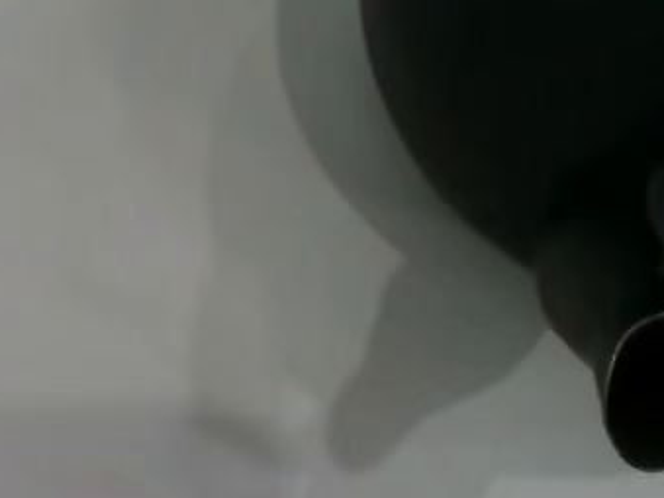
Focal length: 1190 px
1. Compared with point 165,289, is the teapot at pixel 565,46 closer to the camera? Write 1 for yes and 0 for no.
1
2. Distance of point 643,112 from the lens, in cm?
19.1 cm
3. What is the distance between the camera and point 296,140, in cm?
26.8 cm
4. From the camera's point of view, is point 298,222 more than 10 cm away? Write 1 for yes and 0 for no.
1
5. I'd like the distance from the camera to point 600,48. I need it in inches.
7.5 in
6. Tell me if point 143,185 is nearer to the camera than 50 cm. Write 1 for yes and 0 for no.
1
